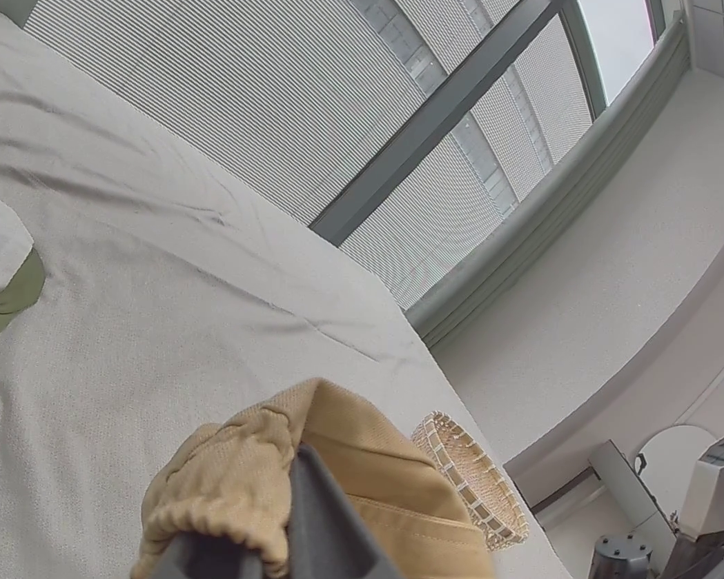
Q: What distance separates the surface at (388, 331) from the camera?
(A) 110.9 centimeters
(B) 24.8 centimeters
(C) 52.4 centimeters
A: A
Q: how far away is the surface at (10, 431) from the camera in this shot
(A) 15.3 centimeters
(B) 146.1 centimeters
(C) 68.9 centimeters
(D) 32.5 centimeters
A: A
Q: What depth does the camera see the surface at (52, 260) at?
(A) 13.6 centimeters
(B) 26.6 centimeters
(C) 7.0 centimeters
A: B
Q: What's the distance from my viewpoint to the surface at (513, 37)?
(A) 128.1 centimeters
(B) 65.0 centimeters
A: A
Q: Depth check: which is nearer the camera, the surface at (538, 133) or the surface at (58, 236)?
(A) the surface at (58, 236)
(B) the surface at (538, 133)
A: A
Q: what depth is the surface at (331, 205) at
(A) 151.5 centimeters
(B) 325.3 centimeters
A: A
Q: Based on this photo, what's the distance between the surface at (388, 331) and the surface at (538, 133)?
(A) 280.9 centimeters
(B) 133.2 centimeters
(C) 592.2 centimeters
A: B
